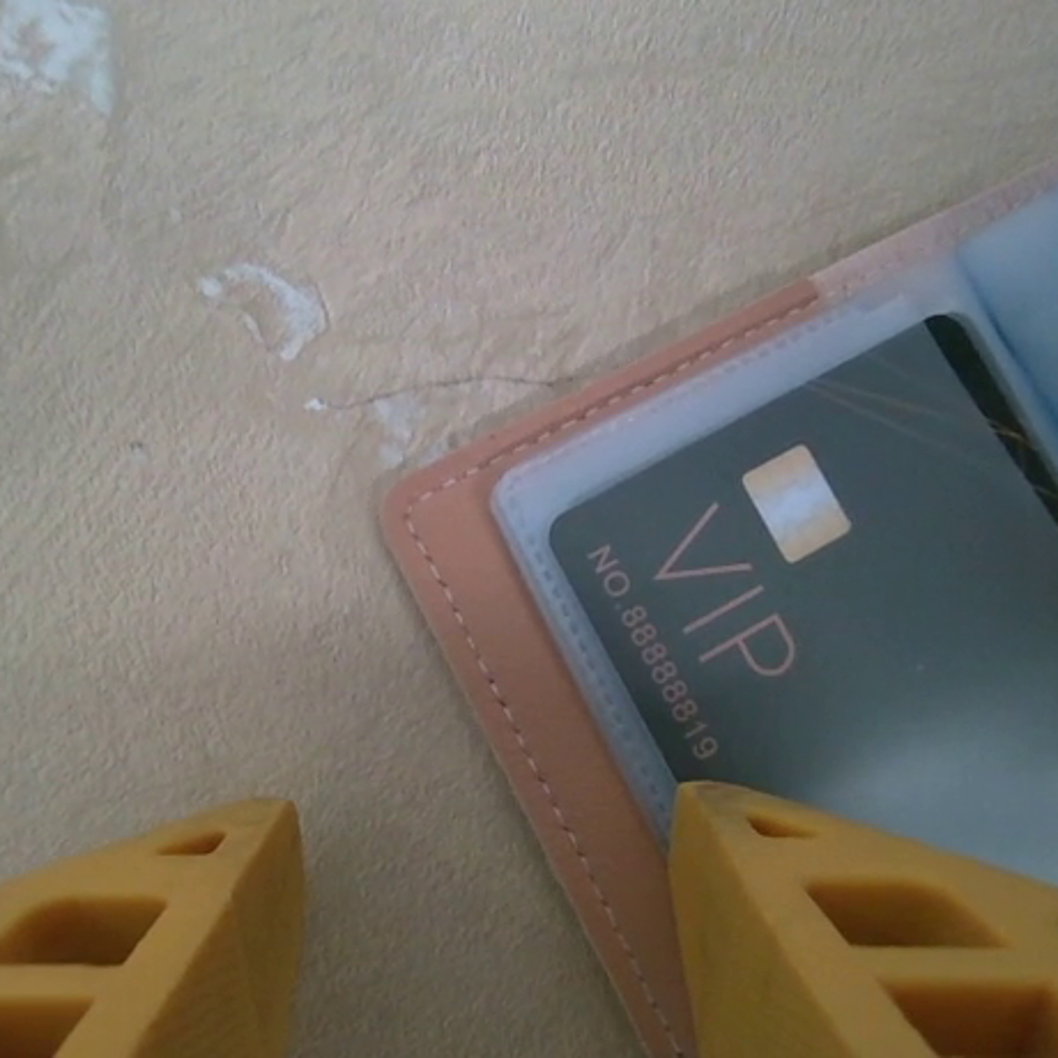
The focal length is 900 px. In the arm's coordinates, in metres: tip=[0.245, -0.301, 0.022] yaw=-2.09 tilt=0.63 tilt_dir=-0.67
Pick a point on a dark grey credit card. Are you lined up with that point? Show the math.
Dark grey credit card: at (849, 645)
Spot straight below the gripper: (473, 817)
Error right in the picture ≈ 0.040 m
Error up in the picture ≈ 0.019 m
Picture right, in the arm's axes = (cos(yaw), sin(yaw)) = (cos(-2.09), sin(-2.09)) = (-0.496, -0.868)
Picture up, in the arm's axes = (-sin(yaw), cos(yaw)) = (0.868, -0.496)
Move = error right × picture right + error up × picture up = 0.040 × (-0.496, -0.868) + 0.019 × (0.868, -0.496) = (-0.003, -0.044) m
Goal = tip + move = (0.245, -0.301) + (-0.003, -0.044) = (0.242, -0.345) m
Length of the move = √((-0.003)² + (-0.044)²) = 0.044 m
Lined up (within 0.02 m)? 0.044 ≥ 0.02, so no
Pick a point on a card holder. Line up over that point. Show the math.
Card holder: at (527, 691)
Spot straight below the gripper: (473, 817)
Error right in the picture ≈ 0.005 m
Error up in the picture ≈ 0.014 m
Picture right, in the arm's axes = (cos(yaw), sin(yaw)) = (cos(-2.09), sin(-2.09)) = (-0.496, -0.868)
Picture up, in the arm's axes = (-sin(yaw), cos(yaw)) = (0.868, -0.496)
Move = error right × picture right + error up × picture up = 0.005 × (-0.496, -0.868) + 0.014 × (0.868, -0.496) = (0.010, -0.011) m
Goal = tip + move = (0.245, -0.301) + (0.010, -0.011) = (0.255, -0.312) m
Length of the move = √(0.010² + (-0.011)²) = 0.015 m
Lined up before moving (within 0.02 m)? 0.015 < 0.02, so yes
